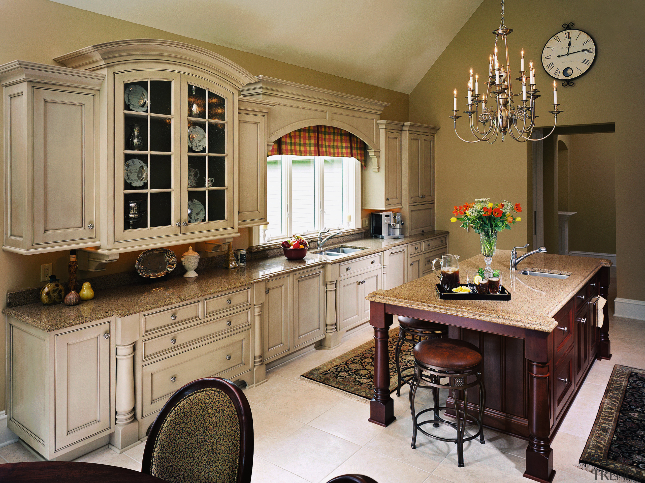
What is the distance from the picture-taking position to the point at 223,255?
13.0 ft

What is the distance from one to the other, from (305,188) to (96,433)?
10.1 feet

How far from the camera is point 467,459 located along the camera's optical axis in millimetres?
2613

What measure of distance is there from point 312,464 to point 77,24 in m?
2.98

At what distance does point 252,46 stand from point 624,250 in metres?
4.47

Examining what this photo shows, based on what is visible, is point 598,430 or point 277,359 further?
point 277,359

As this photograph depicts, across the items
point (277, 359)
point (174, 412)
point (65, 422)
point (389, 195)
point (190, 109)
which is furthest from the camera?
point (389, 195)

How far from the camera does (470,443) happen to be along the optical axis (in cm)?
278

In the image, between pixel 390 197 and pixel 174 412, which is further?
pixel 390 197

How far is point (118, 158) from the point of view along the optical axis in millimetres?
2770

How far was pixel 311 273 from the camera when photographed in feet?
13.6

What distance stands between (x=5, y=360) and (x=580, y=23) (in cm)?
611

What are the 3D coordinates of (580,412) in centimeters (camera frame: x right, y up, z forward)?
(171, -113, 314)

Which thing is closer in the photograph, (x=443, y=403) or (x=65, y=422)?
(x=65, y=422)

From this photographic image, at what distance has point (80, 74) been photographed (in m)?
2.60

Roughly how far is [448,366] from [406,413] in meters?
0.86

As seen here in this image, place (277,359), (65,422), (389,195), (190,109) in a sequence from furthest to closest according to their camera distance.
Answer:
(389,195), (277,359), (190,109), (65,422)

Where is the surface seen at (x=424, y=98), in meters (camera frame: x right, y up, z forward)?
(1.37, 1.91, 6.36)

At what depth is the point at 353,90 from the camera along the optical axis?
5.49 m

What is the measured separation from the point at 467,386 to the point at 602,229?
301 inches

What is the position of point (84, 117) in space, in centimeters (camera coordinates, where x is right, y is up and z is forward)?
(-134, 70, 267)

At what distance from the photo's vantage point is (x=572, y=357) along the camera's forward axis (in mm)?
3176

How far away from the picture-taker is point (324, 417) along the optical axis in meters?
3.12
